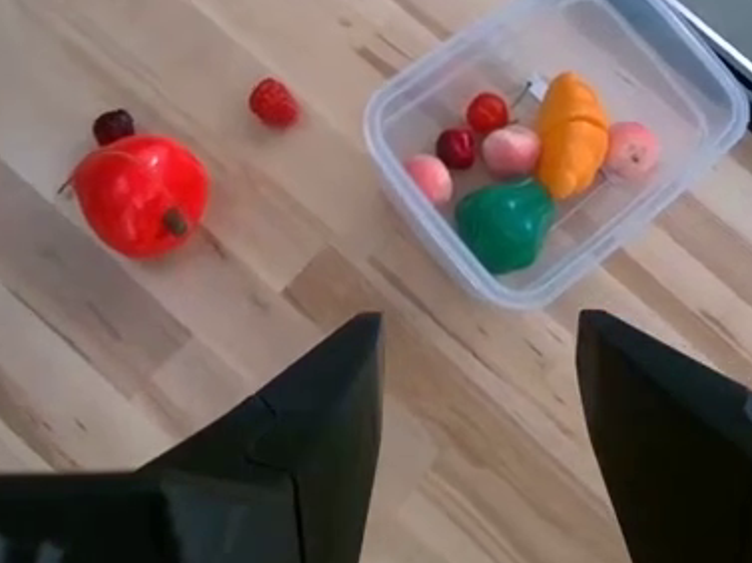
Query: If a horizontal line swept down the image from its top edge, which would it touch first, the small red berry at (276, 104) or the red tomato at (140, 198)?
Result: the small red berry
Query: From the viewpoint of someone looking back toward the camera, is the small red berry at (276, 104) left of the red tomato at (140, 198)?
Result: yes
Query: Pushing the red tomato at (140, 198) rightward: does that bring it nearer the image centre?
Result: yes
